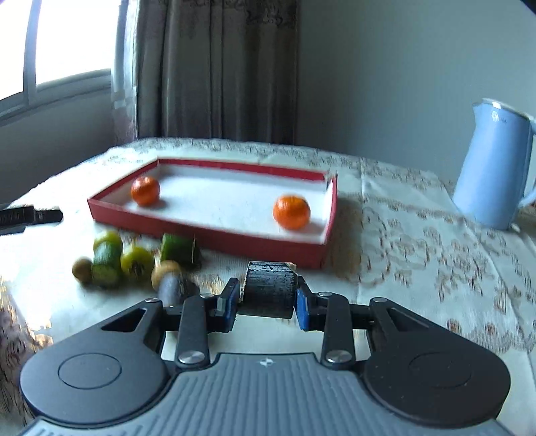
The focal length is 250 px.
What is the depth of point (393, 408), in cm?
3.5
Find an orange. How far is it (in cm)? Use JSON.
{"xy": [291, 209], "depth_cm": 28.1}
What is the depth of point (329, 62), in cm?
102.4
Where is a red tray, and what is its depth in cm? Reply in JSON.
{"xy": [220, 203], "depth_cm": 34.9}
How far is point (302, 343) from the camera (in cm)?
17.0
